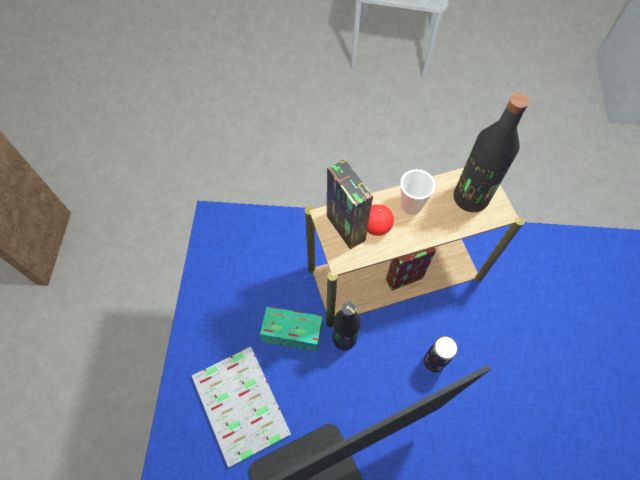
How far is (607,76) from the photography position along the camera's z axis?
275.7 centimetres

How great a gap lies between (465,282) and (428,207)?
0.351m

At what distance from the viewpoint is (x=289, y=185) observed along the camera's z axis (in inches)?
100.68

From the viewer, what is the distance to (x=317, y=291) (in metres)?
1.362

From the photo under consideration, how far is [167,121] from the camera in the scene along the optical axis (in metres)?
2.724

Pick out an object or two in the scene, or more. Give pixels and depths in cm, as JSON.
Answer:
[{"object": "book", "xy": [240, 406], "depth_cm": 122.7}, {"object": "cup", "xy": [416, 188], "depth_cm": 109.4}]

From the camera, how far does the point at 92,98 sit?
9.150 feet

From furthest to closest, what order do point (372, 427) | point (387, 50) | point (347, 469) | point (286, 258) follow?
1. point (387, 50)
2. point (286, 258)
3. point (347, 469)
4. point (372, 427)

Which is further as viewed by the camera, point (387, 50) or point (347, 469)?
point (387, 50)

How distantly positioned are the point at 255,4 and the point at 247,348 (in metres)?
2.433

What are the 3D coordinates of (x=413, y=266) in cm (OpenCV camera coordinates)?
(21.8, 6.2, 124.9)

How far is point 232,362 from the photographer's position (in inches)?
50.03

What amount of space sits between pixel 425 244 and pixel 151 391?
4.951ft

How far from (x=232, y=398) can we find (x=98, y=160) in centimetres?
180.8

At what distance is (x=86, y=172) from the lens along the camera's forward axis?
2.590 meters

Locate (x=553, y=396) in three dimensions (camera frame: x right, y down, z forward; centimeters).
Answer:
(54.5, 36.5, 124.9)

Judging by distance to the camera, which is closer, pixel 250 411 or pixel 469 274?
pixel 250 411

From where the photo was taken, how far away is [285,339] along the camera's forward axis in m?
1.242
